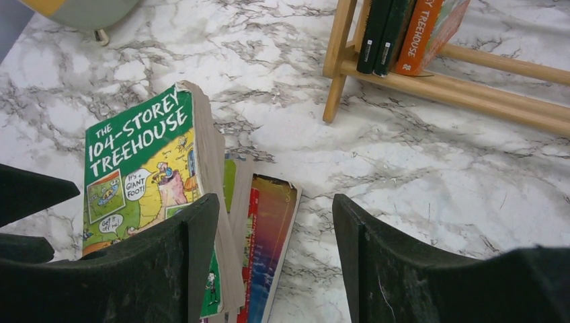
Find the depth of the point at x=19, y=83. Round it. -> 20 inches
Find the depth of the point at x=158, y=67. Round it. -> 18 inches
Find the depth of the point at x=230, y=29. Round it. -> 18 inches
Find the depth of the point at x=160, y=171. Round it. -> 10 inches
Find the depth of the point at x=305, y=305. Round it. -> 13 inches
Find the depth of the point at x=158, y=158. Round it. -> 10 inches
